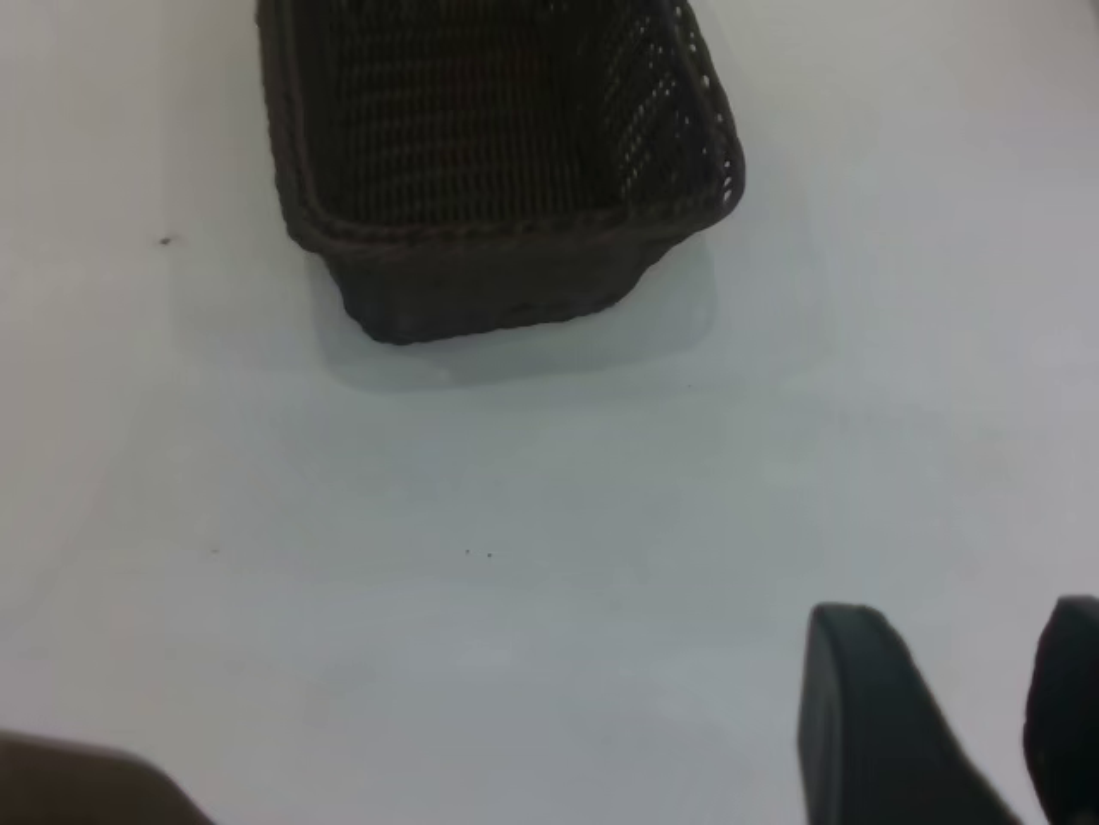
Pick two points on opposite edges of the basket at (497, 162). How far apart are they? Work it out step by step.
Actual size ~ 19.1 cm
Edge pixels: (275, 172), (744, 172)
Apparent size = 744 - 275 = 469 px
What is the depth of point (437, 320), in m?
0.480
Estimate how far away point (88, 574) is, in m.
0.440
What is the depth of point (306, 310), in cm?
51.3
